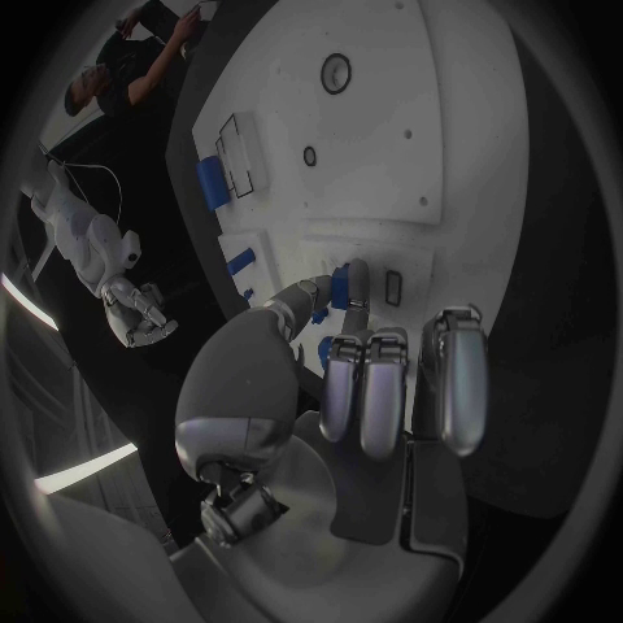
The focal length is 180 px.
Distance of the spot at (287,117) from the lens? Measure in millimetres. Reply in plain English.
The camera is separated from the spot at (287,117) by 108 mm.
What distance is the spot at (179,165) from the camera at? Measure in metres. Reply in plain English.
The estimated depth of the spot at (179,165) from the camera is 0.330 m.
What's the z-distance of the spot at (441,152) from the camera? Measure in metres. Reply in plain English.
Looking through the camera, the spot at (441,152) is about 0.062 m away.
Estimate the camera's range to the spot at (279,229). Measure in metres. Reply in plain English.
Relative to the camera, the spot at (279,229) sits at a depth of 0.190 m.
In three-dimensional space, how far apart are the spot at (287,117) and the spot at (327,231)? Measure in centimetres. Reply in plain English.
Going straight from the spot at (287,117) to the spot at (327,231) covers 8.7 cm.
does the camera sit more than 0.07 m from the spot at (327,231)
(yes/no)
Yes.
